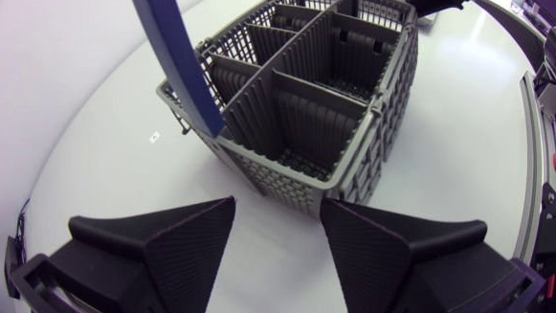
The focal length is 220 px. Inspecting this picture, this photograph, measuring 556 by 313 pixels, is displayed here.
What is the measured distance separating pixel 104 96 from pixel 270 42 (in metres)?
0.454

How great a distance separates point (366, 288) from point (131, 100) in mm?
453

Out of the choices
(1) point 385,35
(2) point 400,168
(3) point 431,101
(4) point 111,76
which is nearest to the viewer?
(1) point 385,35

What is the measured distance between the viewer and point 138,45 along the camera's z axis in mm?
471

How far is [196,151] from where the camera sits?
25.9 cm

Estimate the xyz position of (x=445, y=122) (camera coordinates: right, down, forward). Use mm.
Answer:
(214, -40, 215)

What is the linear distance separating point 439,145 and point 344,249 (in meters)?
0.213

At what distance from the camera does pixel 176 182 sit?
244 millimetres

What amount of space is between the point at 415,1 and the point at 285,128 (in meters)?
0.201

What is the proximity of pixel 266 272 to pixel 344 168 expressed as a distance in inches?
5.22

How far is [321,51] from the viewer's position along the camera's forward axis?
209 millimetres

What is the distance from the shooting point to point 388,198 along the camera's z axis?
0.635 feet

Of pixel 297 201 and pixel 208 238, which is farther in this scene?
pixel 297 201

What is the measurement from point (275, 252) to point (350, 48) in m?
0.225

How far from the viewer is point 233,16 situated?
41.6cm

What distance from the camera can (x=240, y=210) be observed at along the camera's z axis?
0.216 m

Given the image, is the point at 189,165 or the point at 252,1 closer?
the point at 189,165

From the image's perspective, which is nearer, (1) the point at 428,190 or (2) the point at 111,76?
(1) the point at 428,190

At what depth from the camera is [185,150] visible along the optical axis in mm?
263

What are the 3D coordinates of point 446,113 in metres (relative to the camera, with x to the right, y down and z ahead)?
(0.223, -0.054, 0.220)

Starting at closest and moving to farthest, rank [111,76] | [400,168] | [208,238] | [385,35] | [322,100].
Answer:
[208,238]
[322,100]
[385,35]
[400,168]
[111,76]

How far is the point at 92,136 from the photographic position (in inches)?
13.03

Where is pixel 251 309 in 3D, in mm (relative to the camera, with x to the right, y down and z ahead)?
(-25, 146, 168)
